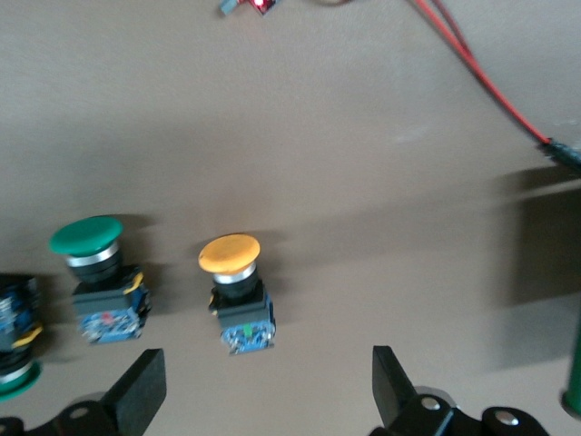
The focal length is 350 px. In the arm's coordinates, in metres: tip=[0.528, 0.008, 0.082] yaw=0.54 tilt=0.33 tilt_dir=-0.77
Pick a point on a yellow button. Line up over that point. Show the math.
Yellow button: pixel (231, 253)
Spot straight below the gripper: (266, 258)
Gap right in the picture ≈ -0.022 m
Gap up in the picture ≈ 0.019 m
Picture right, in the arm's axes = (cos(yaw), sin(yaw)) = (cos(0.54), sin(0.54)) = (0.858, 0.514)
Picture up, in the arm's axes = (-sin(yaw), cos(yaw)) = (-0.514, 0.858)
Move = gap right × picture right + gap up × picture up = -0.022 × (0.858, 0.514) + 0.019 × (-0.514, 0.858) = (-0.029, 0.005) m
Target = tip + move = (0.528, 0.008) + (-0.029, 0.005) = (0.499, 0.013) m
Distance to move = √((-0.029)² + 0.005²) = 0.029 m
Lined up before moving (within 0.02 m)? 0.029 ≥ 0.02, so no
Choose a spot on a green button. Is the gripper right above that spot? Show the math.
Green button: pixel (87, 236)
Spot straight below the gripper: (266, 258)
Gap right in the picture ≈ -0.104 m
Gap up in the picture ≈ 0.036 m
Picture right, in the arm's axes = (cos(yaw), sin(yaw)) = (cos(0.54), sin(0.54)) = (0.858, 0.514)
Picture up, in the arm's axes = (-sin(yaw), cos(yaw)) = (-0.514, 0.858)
Move = gap right × picture right + gap up × picture up = -0.104 × (0.858, 0.514) + 0.036 × (-0.514, 0.858) = (-0.108, -0.023) m
Target = tip + move = (0.528, 0.008) + (-0.108, -0.023) = (0.420, -0.015) m
Distance to move = √((-0.108)² + (-0.023)²) = 0.110 m
Lined up (within 0.02 m)? 0.110 ≥ 0.02, so no
